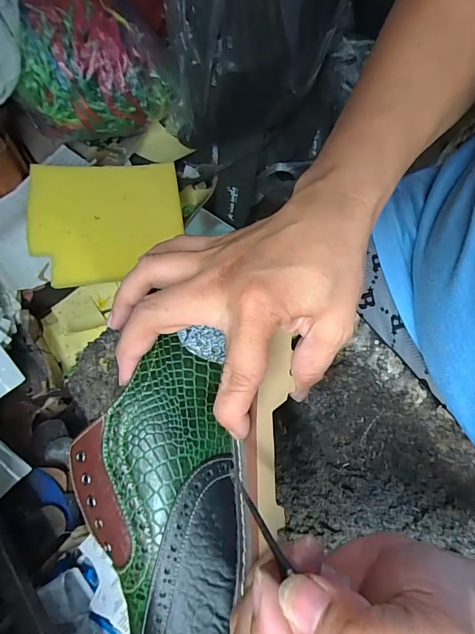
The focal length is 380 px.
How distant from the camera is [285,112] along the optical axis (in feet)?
2.610

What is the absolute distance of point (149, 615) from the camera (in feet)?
0.624

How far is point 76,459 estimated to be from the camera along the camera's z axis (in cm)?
21.9

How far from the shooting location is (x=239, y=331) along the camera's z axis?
192 mm

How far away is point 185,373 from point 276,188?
29.38 inches

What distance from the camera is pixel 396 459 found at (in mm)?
285

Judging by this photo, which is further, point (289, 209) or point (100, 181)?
point (100, 181)

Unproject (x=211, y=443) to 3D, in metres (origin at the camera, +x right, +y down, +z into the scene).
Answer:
(-0.015, 0.073, 0.218)

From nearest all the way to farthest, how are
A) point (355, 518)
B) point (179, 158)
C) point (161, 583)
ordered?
point (161, 583)
point (355, 518)
point (179, 158)

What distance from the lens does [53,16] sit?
1.970ft

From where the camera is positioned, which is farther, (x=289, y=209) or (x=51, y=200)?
(x=51, y=200)

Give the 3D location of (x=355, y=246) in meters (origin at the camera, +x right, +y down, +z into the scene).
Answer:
(0.062, -0.037, 0.199)

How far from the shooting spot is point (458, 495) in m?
0.274

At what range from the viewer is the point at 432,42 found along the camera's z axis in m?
0.218

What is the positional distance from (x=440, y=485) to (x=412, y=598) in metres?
0.172

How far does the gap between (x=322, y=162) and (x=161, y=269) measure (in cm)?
11.4

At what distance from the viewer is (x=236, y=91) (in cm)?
68.2

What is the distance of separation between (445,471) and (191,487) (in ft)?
0.637

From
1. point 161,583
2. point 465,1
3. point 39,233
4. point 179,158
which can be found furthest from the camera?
point 179,158

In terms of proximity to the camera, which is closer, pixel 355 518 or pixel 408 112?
pixel 408 112

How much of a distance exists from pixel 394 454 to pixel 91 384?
0.871 ft

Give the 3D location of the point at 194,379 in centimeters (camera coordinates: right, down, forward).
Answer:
(-2.5, 3.6, 22.1)

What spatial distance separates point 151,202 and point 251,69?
291 mm
